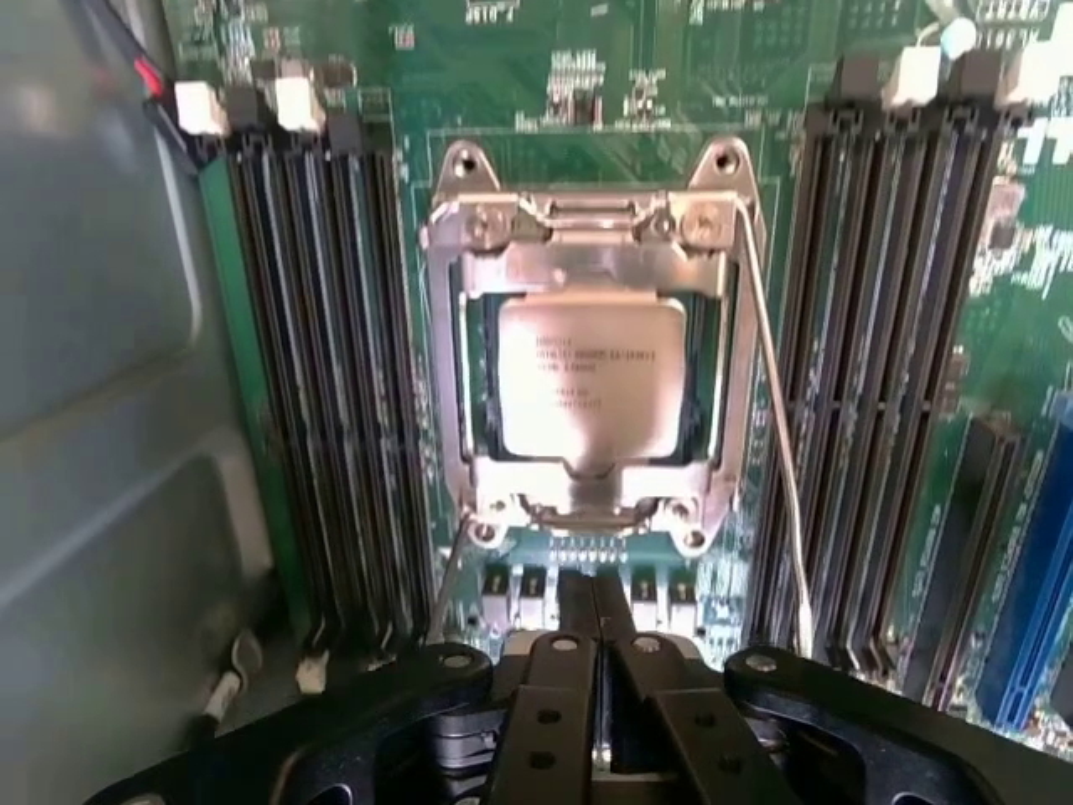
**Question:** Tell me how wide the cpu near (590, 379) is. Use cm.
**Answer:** I'd put it at 4.3 centimetres.

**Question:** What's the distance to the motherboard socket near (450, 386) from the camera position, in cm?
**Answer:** About 16.5 centimetres.

